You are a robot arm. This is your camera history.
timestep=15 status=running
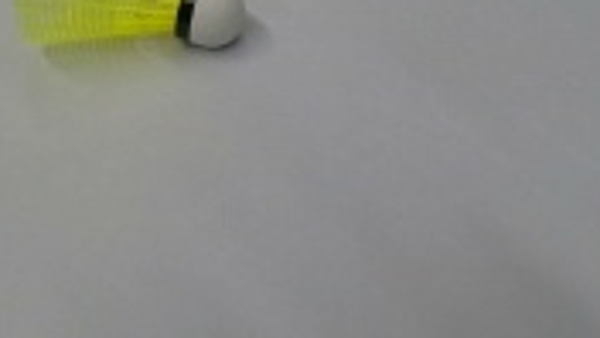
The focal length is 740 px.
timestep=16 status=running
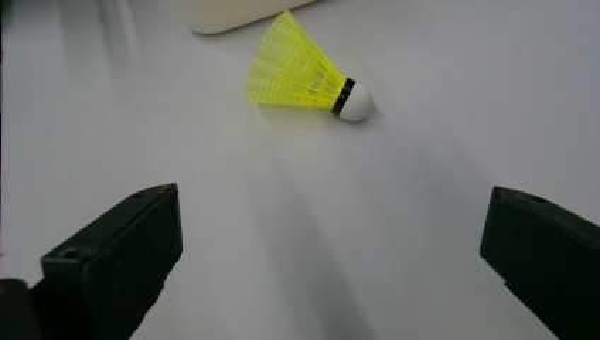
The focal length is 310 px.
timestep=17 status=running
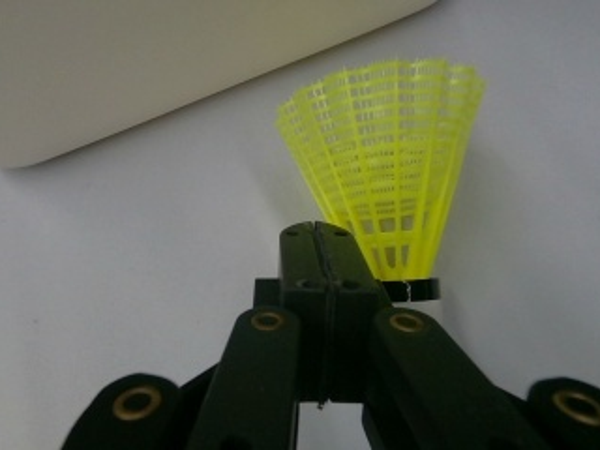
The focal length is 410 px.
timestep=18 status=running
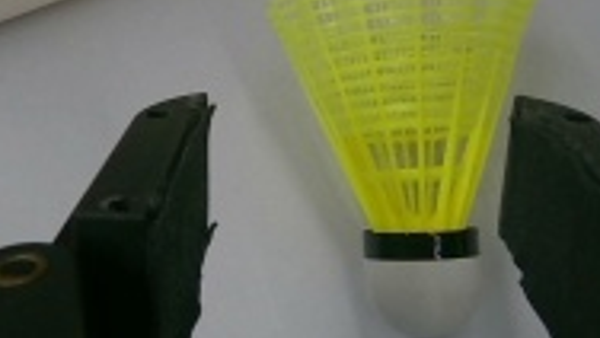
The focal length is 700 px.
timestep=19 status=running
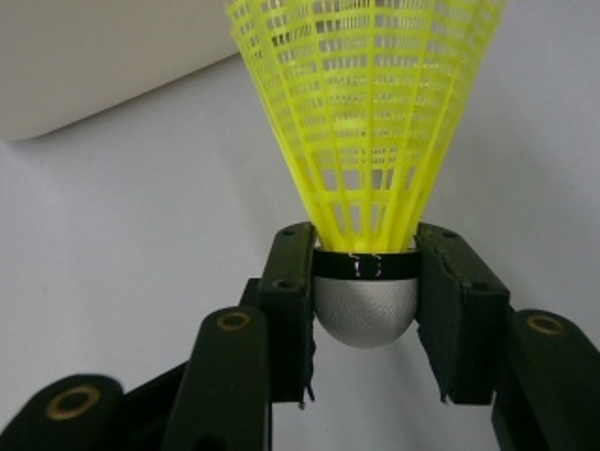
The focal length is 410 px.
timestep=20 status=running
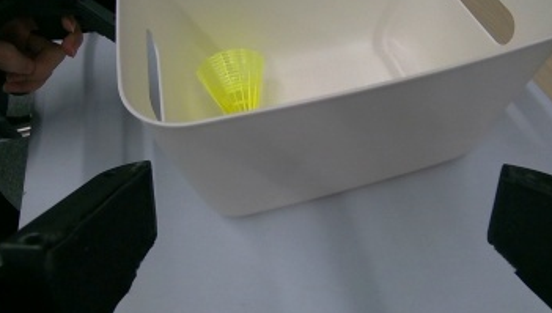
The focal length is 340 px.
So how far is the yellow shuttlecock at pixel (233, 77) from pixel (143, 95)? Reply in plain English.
From the yellow shuttlecock at pixel (233, 77) to pixel (143, 95) it is 0.122m.

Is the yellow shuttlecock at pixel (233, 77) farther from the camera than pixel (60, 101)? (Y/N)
N

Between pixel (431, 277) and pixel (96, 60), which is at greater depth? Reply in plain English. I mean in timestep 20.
Of pixel (431, 277) and pixel (96, 60), the camera is farther from pixel (96, 60).

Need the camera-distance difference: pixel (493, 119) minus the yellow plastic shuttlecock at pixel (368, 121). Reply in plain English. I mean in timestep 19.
The additional distance from the camera to pixel (493, 119), beyond the yellow plastic shuttlecock at pixel (368, 121), is 0.082m.

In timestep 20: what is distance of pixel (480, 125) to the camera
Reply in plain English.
The estimated depth of pixel (480, 125) from the camera is 0.239m.

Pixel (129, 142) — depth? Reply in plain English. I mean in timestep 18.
The picture puts pixel (129, 142) at a depth of 0.089m.

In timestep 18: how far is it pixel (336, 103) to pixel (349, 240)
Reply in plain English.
The distance of pixel (336, 103) from pixel (349, 240) is about 0.044m.

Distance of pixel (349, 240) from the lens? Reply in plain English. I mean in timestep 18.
The depth of pixel (349, 240) is 0.183m.

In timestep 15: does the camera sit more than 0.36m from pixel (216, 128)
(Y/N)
N

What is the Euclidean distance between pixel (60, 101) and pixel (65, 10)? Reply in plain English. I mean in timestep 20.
Pixel (60, 101) and pixel (65, 10) are 0.139m apart.

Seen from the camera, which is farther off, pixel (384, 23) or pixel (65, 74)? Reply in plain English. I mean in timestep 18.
Between pixel (384, 23) and pixel (65, 74), the one lying at greater depth is pixel (65, 74).

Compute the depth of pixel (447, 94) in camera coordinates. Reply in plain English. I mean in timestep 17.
Pixel (447, 94) is at a depth of 0.103m.

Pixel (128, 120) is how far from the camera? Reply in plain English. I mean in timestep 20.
Pixel (128, 120) has a depth from the camera of 0.350m.

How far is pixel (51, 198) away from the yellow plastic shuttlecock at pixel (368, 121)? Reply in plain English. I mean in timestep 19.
Measured point to point, pixel (51, 198) and the yellow plastic shuttlecock at pixel (368, 121) are 0.162m apart.

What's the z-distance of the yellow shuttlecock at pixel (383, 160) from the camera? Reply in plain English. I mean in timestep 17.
The depth of the yellow shuttlecock at pixel (383, 160) is 0.100m.

